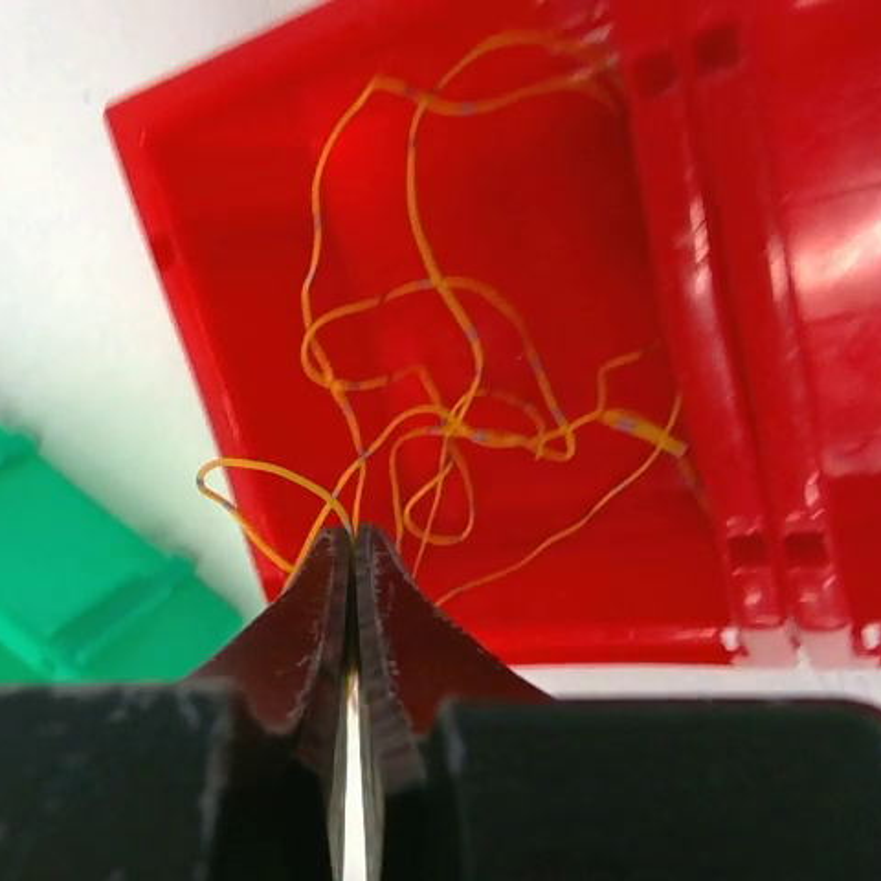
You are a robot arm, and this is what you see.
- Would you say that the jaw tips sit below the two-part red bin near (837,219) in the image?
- yes
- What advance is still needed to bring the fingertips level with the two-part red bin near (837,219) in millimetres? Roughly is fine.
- ~83 millimeters
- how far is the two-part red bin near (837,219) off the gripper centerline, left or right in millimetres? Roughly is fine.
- right 117 millimeters
